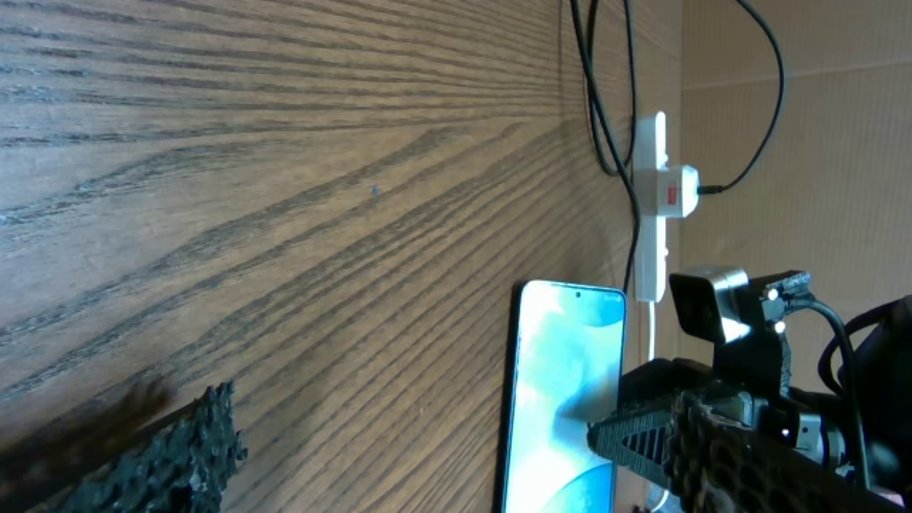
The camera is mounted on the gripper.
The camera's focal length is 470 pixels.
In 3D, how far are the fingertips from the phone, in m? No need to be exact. 0.18 meters
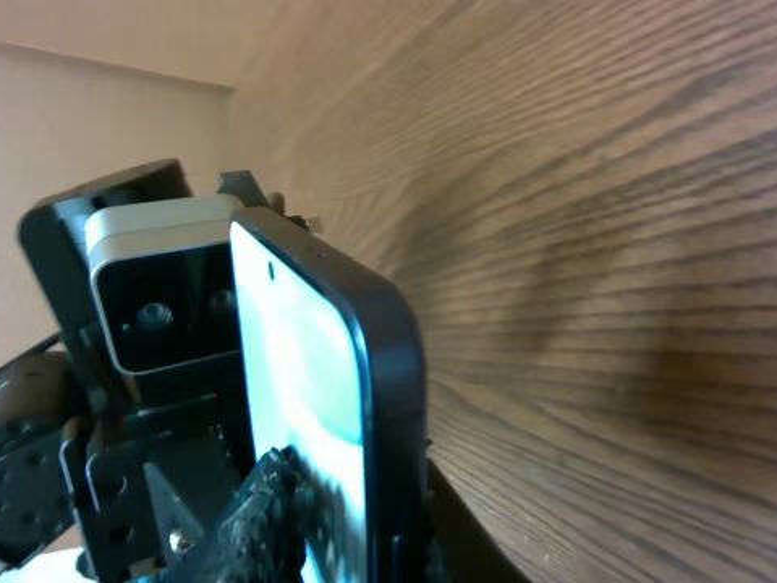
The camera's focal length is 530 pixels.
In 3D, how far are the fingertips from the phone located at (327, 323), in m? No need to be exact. 0.04 meters
